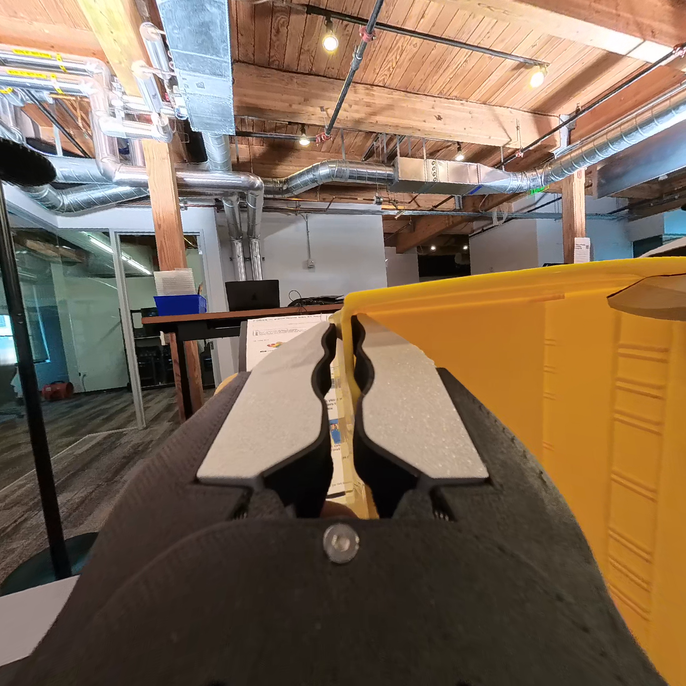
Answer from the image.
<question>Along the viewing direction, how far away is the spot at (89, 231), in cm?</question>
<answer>Its depth is about 333.6 cm.</answer>
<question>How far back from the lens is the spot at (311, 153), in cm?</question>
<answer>The depth is 395.0 cm.</answer>
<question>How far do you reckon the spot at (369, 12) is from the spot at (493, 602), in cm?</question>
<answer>That's roughly 344.0 cm.</answer>
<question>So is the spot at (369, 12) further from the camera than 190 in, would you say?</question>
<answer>no</answer>
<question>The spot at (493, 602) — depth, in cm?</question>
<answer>It's 4.3 cm away.</answer>
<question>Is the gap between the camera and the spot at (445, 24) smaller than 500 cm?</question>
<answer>yes</answer>
